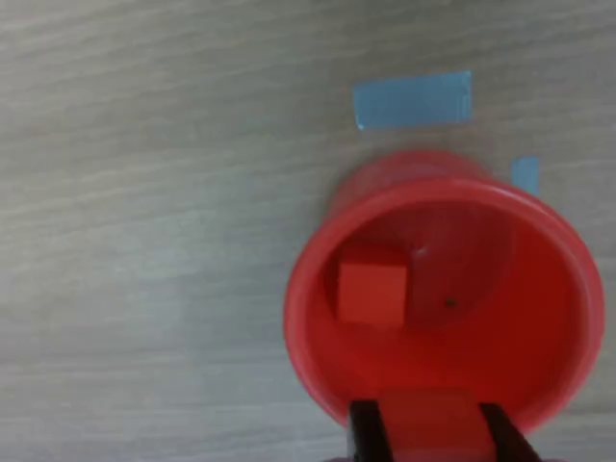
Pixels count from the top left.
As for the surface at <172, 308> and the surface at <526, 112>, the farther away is the surface at <172, 308>.
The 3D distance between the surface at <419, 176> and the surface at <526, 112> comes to 3.2 in.
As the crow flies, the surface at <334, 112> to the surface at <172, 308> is 4.5 in.
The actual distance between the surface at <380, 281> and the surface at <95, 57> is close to 5.5 in.
